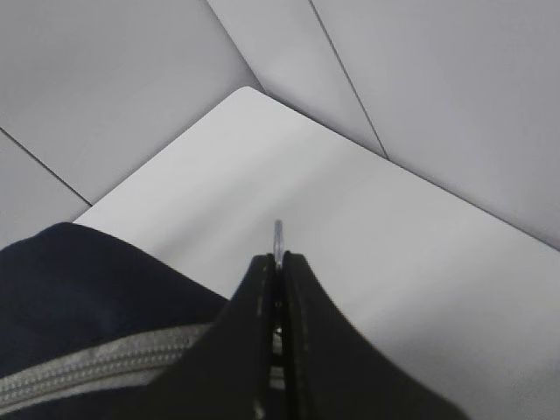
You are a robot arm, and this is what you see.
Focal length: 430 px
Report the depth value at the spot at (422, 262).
313 millimeters
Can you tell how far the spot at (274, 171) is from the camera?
505 millimeters
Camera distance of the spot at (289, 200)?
451 millimeters
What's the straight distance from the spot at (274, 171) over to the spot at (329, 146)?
73 millimeters
